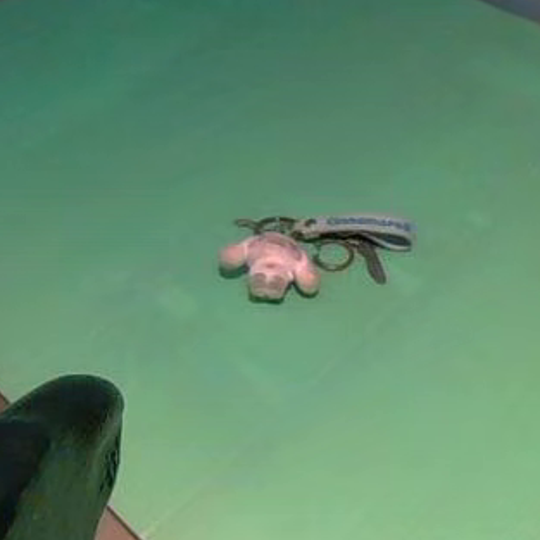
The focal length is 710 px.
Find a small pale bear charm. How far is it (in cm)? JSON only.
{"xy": [273, 257], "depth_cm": 35.1}
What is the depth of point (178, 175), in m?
0.42
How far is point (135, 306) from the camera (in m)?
0.36
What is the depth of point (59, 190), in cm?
41.4
